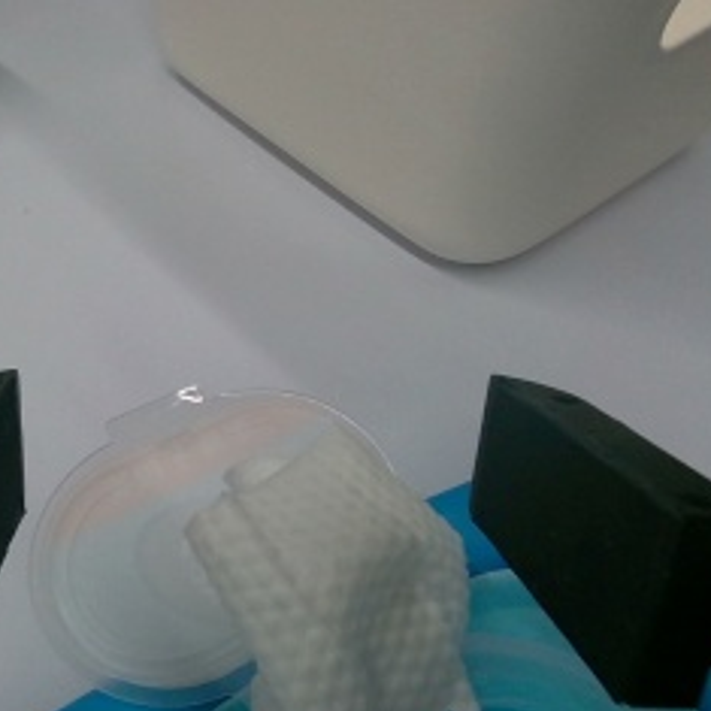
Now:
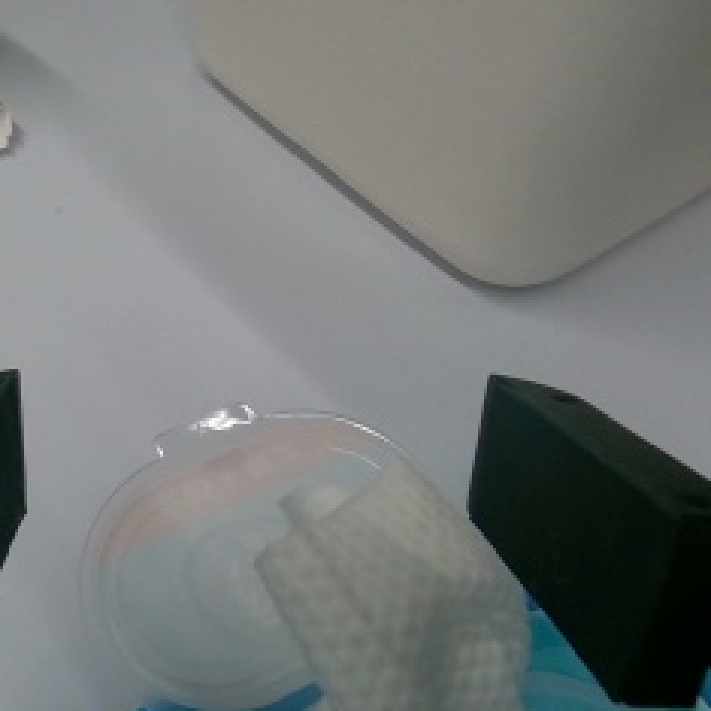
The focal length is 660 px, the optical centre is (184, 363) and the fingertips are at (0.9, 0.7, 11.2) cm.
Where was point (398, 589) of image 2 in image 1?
[324, 551]
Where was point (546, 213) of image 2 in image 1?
[503, 187]
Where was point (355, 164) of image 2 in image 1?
[320, 153]
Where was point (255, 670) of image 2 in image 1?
[205, 645]
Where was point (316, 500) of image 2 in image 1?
[254, 471]
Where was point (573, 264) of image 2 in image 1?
[538, 238]
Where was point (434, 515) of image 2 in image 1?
[368, 479]
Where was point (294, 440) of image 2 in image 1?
[247, 418]
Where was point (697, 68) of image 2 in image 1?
[638, 31]
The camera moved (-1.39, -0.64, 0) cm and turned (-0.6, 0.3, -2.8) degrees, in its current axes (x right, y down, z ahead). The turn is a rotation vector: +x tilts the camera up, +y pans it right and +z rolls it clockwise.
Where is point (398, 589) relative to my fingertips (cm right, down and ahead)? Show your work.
Same point in image 1: (324, 551)
Lens distortion: small
With the camera's turn undone = (324, 551) rotated by (0.6, -0.3, 2.8) degrees = (311, 550)
Disparity in x = 311 - 398 = -87 px
Pixels from centre = 311 - 184 = 127 px
Depth = (focal length * move right - pixels from centre * move ahead) / disparity = (660 * (-1.39) - 127 * 0) / (-87) = (-917.4 - 0) / (-87) = -917.4 / (-87) = 10.5 cm
Right of the camera = (x - centre x) * depth / focal length = (398 - 184) * 10.5 / 660 = 3.4 cm
Down from the camera = (y - centre y) * depth / focal length = (589 - 363) * 10.5 / 660 = 3.6 cm
Offset = (right, down, depth) - fingertips = (3.4, 3.6, 10.5) - (0.9, 0.7, 11.2) = (2.5, 2.9, -0.7) cm
Between the fingers? no
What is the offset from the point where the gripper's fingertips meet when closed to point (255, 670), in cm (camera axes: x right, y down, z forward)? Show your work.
Same point in image 1: (205, 645)
Lens distortion: small
With the camera's turn undone = (205, 645) rotated by (0.6, -0.3, 2.8) degrees = (188, 637)
Disparity in x = 188 - 255 = -67 px
Pixels from centre = 188 - 184 = 4 px
Depth = (focal length * move right - pixels from centre * move ahead) / disparity = (660 * (-1.39) - 4 * 0) / (-67) = (-917.4 - 0) / (-67) = -917.4 / (-67) = 13.7 cm
Right of the camera = (x - centre x) * depth / focal length = (255 - 184) * 13.7 / 660 = 1.5 cm
Down from the camera = (y - centre y) * depth / focal length = (670 - 363) * 13.7 / 660 = 6.4 cm
Offset = (right, down, depth) - fingertips = (1.5, 6.4, 13.7) - (0.9, 0.7, 11.2) = (0.6, 5.7, 2.5) cm
Between the fingers? no
